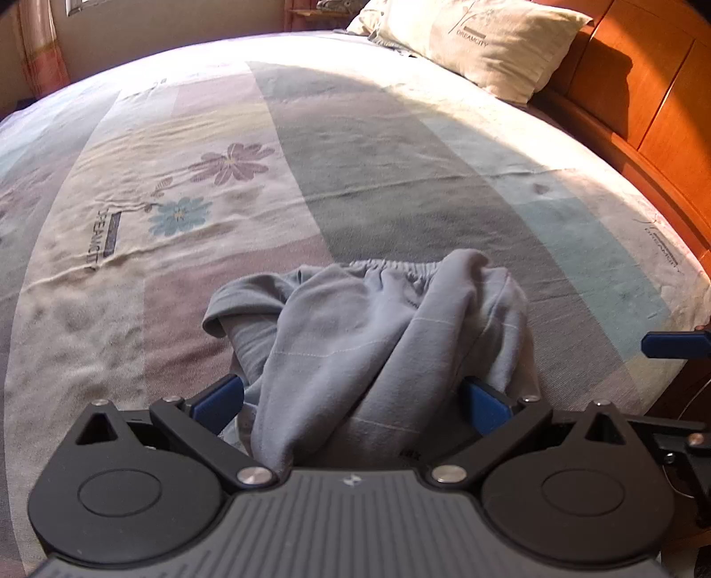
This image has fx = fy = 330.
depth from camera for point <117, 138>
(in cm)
40.4 centimetres

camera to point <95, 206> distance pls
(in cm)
30.5 centimetres

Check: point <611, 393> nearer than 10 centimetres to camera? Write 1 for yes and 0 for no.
0

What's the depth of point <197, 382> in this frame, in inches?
8.3 inches

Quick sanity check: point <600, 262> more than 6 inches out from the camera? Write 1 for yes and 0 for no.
1

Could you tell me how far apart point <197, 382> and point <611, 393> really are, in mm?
356 millimetres

